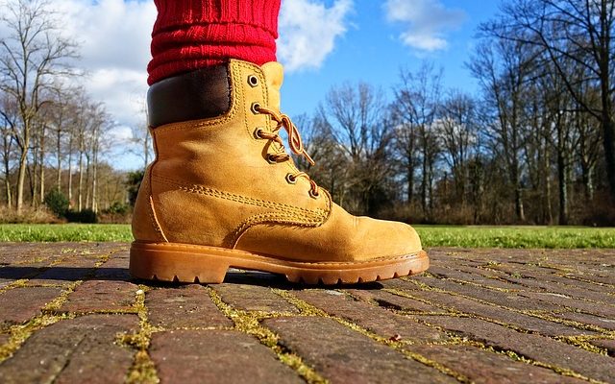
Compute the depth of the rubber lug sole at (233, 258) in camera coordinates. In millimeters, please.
784
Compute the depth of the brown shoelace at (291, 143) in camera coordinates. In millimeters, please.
833
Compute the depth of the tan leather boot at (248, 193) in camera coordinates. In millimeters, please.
786
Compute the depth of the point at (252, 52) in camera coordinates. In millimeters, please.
802
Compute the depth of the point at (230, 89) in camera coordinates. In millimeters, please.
774
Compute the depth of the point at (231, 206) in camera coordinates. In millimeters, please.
785
